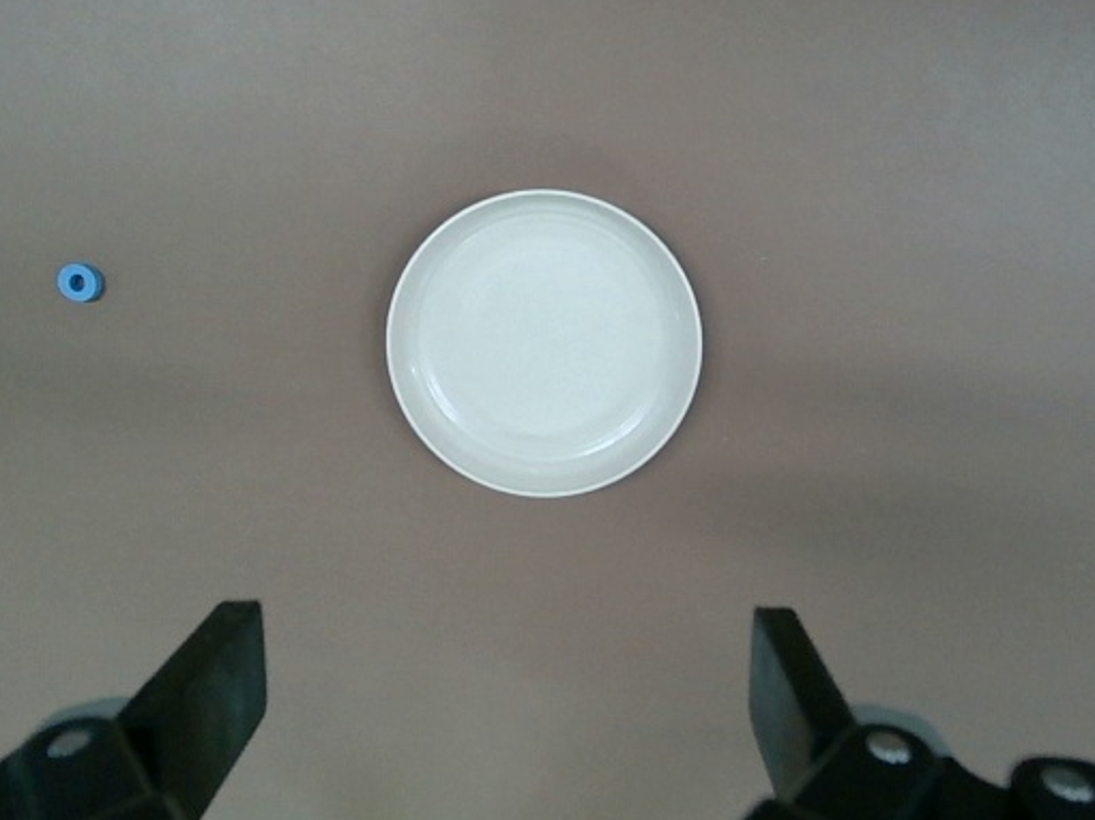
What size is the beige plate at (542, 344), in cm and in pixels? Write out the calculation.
True size ~ 20.1 cm
Edge pixels: (385, 343), (703, 343)
Apparent size = 703 - 385 = 318 px
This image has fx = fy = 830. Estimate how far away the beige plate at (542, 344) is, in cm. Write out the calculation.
Depth = focal length * true size / apparent size = 830 * 20.1 / 318 = 52.5 cm
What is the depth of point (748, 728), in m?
0.600
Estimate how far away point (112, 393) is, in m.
0.562
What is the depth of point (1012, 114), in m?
0.514
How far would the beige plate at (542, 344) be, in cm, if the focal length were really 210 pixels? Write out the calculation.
Depth = focal length * true size / apparent size = 210 * 20.1 / 318 = 13.3 cm
